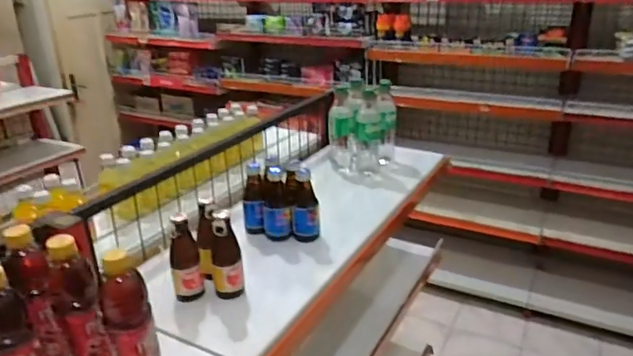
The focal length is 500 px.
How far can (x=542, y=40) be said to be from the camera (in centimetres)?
190.0

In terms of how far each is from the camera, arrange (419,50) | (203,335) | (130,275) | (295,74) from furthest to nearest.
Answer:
(295,74)
(419,50)
(203,335)
(130,275)

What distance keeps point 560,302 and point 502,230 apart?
450mm

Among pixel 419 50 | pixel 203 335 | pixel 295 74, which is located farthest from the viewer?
pixel 295 74

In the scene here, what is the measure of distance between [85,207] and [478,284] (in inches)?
72.41

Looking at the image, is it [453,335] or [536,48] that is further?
[453,335]

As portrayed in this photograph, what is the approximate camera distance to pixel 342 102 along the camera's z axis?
3.944ft

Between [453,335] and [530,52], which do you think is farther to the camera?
[453,335]

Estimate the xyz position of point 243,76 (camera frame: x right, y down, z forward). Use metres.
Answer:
(-0.386, -0.538, 2.642)

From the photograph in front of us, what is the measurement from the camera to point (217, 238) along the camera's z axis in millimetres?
755

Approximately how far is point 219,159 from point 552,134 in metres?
1.76

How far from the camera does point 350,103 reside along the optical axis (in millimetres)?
1208

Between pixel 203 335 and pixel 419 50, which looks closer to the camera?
pixel 203 335

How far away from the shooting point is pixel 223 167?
1.06m

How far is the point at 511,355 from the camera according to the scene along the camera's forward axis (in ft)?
7.12

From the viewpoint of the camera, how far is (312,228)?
3.003ft

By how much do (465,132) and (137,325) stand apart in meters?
2.01

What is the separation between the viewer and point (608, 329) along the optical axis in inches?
79.51

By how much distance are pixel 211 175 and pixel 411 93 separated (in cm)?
159.9

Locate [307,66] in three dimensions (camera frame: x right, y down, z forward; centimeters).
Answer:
(-4.3, -53.5, 239.4)

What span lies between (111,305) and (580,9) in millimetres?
1953

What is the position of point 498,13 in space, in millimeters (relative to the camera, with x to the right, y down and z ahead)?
(792, -717, 2170)

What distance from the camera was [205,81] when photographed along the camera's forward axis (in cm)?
274.5
